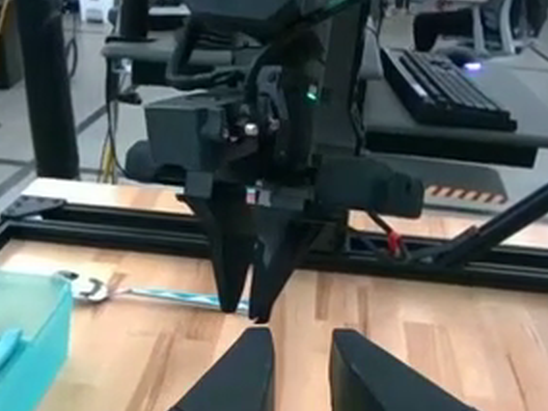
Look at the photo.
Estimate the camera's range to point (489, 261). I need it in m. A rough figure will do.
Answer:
About 0.71 meters.
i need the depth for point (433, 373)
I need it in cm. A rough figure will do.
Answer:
About 55 centimeters.
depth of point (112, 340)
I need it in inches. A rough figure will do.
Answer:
About 22 inches.
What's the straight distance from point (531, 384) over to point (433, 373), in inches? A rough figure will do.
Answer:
About 3 inches.
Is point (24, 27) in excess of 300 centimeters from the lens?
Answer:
Nope.
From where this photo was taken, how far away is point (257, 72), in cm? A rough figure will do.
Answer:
About 35 centimeters.
